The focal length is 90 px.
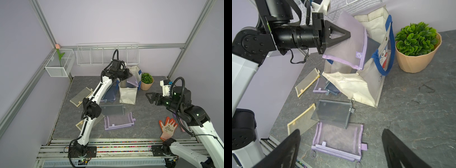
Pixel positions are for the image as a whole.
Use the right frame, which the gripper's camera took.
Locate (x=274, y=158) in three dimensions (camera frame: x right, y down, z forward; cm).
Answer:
(-4.5, 4.5, 6.1)

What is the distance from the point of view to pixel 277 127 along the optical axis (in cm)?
64.2

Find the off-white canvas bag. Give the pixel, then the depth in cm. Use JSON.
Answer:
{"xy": [352, 85], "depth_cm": 38.1}

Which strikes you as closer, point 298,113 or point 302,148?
point 302,148

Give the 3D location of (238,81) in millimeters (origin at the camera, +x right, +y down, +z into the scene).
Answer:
(-219, -5, 188)

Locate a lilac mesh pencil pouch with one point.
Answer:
(347,48)

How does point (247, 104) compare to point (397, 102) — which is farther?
point (247, 104)

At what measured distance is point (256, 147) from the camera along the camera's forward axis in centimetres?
27.4

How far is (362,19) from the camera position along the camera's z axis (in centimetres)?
39.1

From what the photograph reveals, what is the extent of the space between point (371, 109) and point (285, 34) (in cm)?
40.7

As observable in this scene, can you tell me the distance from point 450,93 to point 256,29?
0.598m

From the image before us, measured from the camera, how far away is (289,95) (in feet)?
2.457

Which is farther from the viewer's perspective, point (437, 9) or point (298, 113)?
point (298, 113)

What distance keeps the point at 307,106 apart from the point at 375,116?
42.0 cm

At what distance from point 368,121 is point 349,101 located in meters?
0.131

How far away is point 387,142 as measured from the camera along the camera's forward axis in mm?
87

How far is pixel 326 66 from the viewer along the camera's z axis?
359mm

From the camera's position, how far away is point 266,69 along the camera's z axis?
0.651 metres

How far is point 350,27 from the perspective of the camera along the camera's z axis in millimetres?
268
